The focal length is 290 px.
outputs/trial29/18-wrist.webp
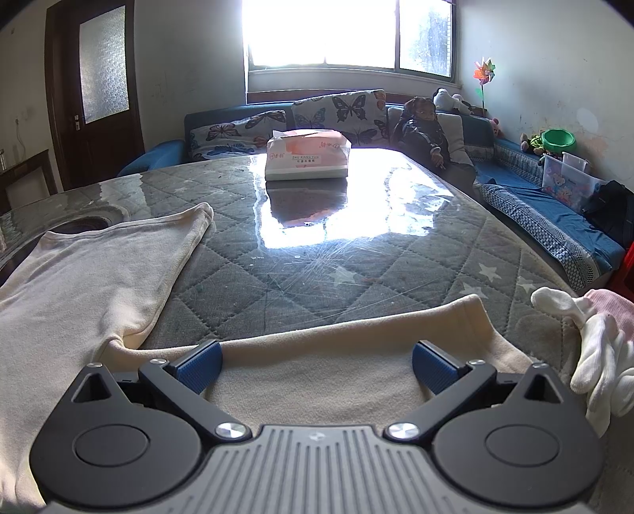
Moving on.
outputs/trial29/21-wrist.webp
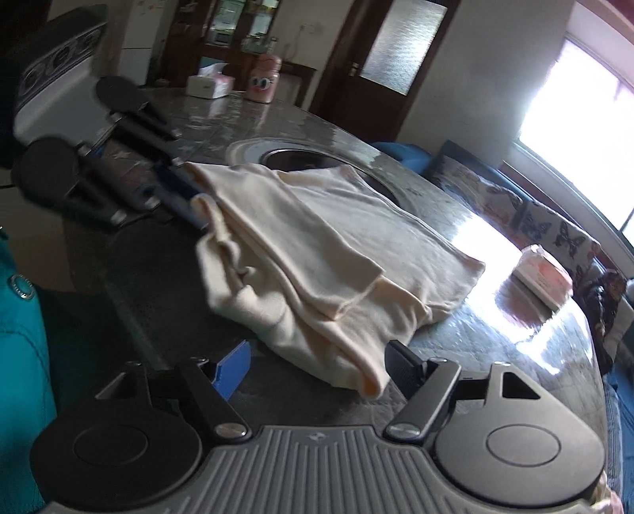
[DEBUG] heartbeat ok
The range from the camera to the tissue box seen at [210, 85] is 59 centimeters.
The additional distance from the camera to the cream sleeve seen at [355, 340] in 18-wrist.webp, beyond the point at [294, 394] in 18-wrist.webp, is 2 centimeters.
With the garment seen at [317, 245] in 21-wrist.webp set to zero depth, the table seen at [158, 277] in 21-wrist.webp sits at -7 centimeters.
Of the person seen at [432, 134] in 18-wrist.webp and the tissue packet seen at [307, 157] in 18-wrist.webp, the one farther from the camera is the person.
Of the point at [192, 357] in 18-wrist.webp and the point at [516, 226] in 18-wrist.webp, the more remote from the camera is the point at [516, 226] in 18-wrist.webp.
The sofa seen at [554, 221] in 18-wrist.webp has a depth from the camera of 105 centimeters.
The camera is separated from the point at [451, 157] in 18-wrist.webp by 172 centimeters.
